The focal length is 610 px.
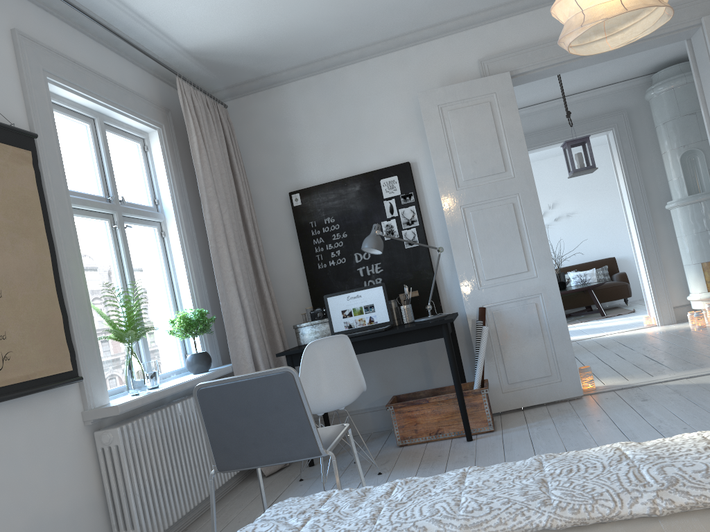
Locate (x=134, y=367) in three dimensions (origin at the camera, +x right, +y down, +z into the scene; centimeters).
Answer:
(-109, 44, 302)

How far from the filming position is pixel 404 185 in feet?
14.8

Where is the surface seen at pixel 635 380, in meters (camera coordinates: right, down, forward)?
(2.01, 0.74, 4.41)

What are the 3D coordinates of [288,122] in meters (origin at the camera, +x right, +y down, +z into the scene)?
(-0.51, -1.20, 4.76)

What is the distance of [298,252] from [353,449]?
2.30 m

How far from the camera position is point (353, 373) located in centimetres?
347

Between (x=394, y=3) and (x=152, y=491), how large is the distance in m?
3.23

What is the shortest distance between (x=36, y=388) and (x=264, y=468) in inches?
71.0

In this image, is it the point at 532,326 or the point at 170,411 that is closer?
the point at 170,411

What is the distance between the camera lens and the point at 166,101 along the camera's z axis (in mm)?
4241

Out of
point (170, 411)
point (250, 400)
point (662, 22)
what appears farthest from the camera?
point (170, 411)

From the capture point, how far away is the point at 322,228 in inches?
183

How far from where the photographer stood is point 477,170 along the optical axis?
434 centimetres

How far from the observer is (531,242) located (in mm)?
4297

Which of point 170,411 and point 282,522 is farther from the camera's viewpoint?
point 170,411

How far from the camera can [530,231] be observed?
169 inches

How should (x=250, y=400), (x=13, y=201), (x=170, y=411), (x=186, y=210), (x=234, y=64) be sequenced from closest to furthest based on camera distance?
1. (x=250, y=400)
2. (x=13, y=201)
3. (x=170, y=411)
4. (x=186, y=210)
5. (x=234, y=64)

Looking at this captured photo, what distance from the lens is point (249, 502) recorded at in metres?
3.45

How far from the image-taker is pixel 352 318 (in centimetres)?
427

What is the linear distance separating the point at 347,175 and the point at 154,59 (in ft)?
5.22

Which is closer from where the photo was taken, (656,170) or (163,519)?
(163,519)

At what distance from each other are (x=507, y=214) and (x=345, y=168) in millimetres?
1258

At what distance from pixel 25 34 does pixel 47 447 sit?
189 centimetres
